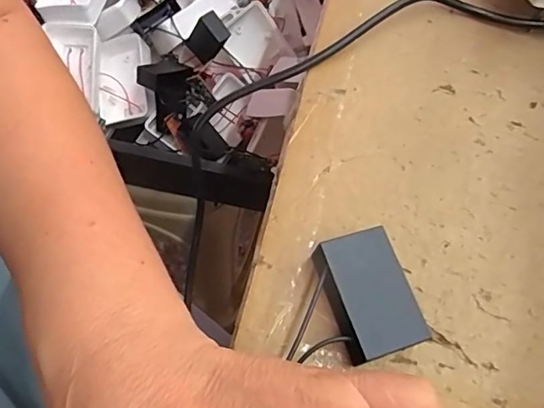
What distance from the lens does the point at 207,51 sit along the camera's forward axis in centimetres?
47.7

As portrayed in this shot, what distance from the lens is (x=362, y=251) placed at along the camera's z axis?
0.199 m

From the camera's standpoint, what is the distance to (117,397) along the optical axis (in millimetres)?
135

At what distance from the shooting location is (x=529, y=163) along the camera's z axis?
0.250 metres

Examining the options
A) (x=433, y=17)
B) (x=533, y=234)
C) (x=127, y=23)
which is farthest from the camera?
(x=127, y=23)

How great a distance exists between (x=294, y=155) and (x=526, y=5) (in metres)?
0.161

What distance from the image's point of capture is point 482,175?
9.51 inches

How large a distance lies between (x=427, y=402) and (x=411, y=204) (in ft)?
0.355

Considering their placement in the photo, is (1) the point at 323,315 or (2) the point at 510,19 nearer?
(1) the point at 323,315

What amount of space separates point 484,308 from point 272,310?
0.092 meters

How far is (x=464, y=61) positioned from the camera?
272 millimetres

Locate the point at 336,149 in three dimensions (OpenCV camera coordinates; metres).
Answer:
(0.031, -0.026, 0.238)

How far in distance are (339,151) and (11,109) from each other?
145mm

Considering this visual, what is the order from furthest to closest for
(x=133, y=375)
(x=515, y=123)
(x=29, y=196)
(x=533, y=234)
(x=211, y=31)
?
(x=211, y=31)
(x=515, y=123)
(x=533, y=234)
(x=29, y=196)
(x=133, y=375)

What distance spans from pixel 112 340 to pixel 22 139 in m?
0.098

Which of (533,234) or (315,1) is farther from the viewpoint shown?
(315,1)

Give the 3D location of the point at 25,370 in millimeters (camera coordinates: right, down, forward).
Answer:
(-178, 120, 347)

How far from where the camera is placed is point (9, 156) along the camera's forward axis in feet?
0.630

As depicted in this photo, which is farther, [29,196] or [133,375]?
[29,196]

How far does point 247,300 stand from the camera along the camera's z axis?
203 millimetres

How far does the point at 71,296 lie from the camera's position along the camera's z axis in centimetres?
15.5

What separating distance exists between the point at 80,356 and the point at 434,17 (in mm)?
255

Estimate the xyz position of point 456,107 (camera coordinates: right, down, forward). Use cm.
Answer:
(9.5, -5.0, 25.8)
